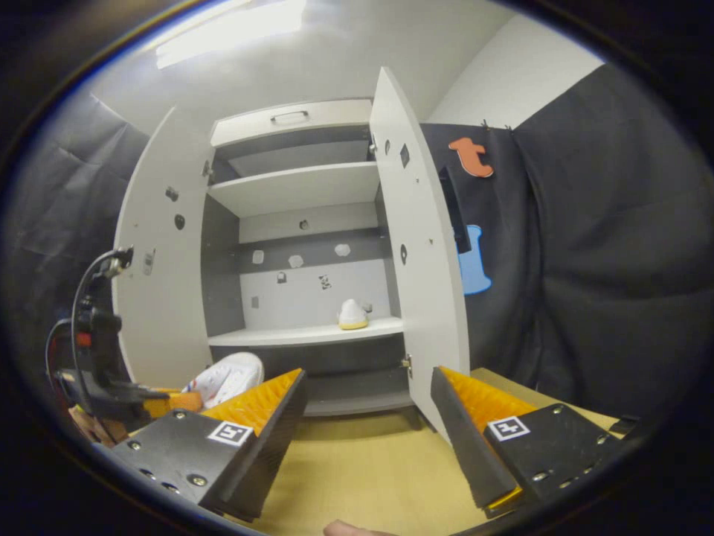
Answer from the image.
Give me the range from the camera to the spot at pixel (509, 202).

The distance from the camera to the spot at pixel (509, 202) is 902 millimeters.

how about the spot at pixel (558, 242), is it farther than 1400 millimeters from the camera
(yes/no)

no

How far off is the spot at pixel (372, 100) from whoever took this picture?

The distance from the camera to the spot at pixel (372, 100) comes out to 628 millimeters.

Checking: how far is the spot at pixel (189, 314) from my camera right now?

The distance between the lens and the spot at pixel (189, 314) is 419 millimeters.

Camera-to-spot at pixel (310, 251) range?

The distance between the lens and the spot at pixel (310, 251) is 814 millimeters.

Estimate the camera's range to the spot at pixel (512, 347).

The estimated depth of the spot at pixel (512, 347) from the camera is 852 millimeters.

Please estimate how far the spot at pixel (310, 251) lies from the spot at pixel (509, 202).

The straight-line distance between the spot at pixel (310, 251) and the spot at pixel (509, 202) is 912 millimeters.

